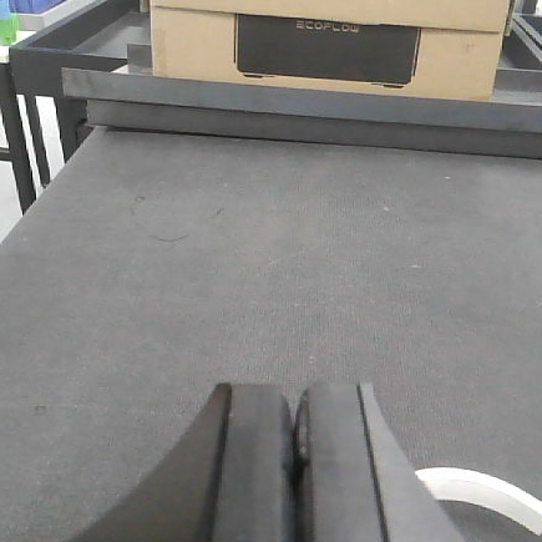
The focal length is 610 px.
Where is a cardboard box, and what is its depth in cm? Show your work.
Location: (237, 30)
Edges: (152, 38), (501, 38)
Size in pixels = 501 − 152 = 349 px
Real size ≈ 46.6 cm
Depth = focal length × real size ÷ size in pixels = 610 × 46.6 ÷ 349 = 81.4 cm
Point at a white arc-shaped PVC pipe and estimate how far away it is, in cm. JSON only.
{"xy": [472, 487], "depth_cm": 39.8}
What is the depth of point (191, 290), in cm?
58.4
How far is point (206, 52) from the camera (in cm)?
84.7
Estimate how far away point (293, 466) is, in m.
0.09
